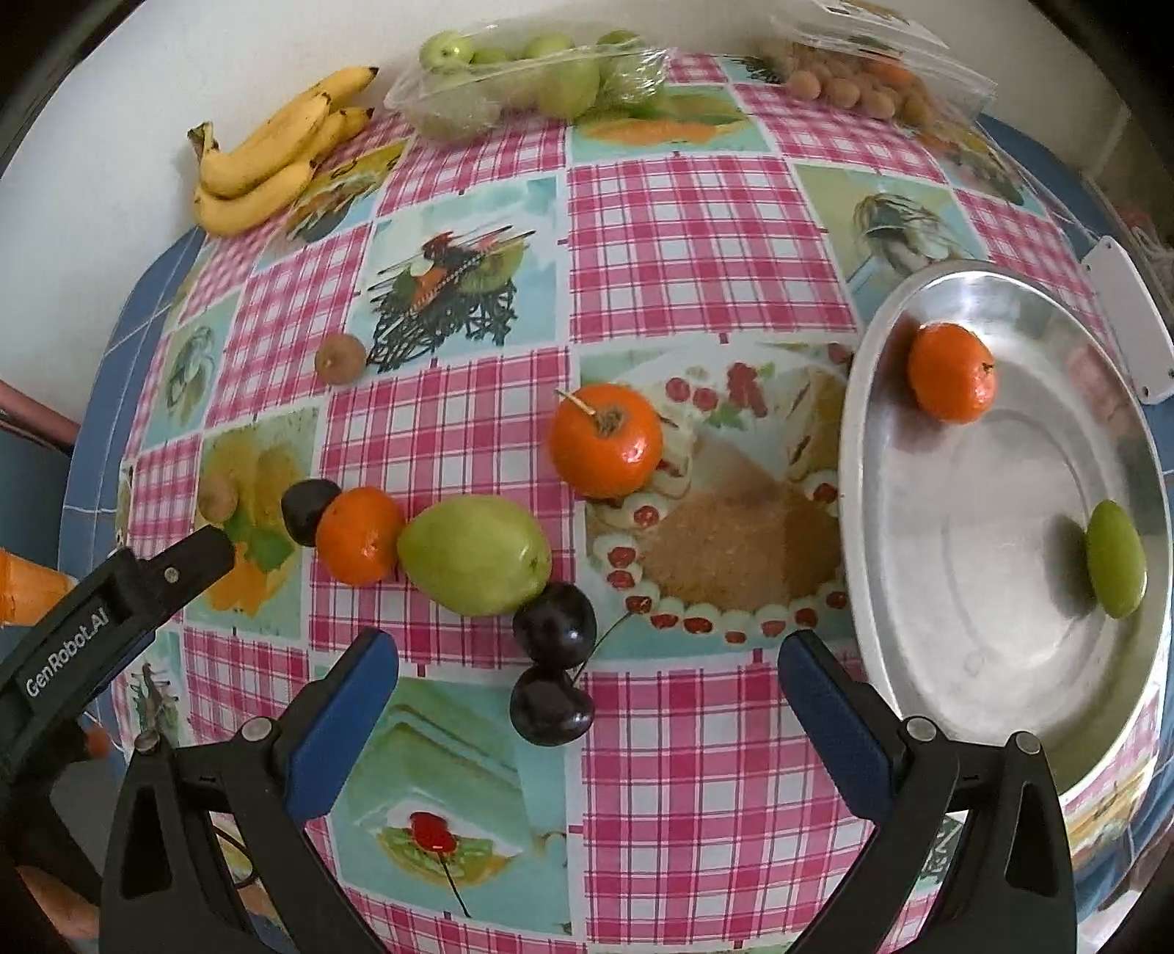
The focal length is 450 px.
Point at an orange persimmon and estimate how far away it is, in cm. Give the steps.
Location: (606, 441)
Edges: (547, 435), (663, 448)
Apparent span = √((663 − 547)² + (448 − 435)²) = 117 px
Actual span ≈ 3.6 cm
Distance = focal length × actual span / apparent span = 450 × 3.6 / 117 = 13.8 cm
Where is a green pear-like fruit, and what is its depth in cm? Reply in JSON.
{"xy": [474, 555], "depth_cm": 12.7}
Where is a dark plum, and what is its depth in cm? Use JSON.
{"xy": [307, 507], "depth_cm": 15.7}
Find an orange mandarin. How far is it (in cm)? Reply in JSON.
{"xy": [360, 534], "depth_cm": 14.1}
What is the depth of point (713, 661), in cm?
13.9
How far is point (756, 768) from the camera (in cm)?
12.7
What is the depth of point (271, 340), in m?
0.215
